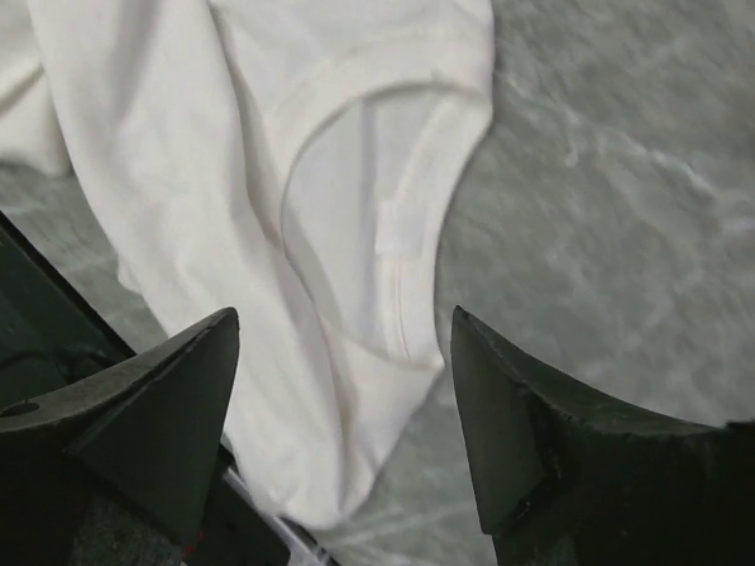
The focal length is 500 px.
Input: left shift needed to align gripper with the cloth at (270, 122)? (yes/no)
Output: yes
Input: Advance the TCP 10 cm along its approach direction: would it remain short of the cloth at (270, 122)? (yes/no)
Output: yes
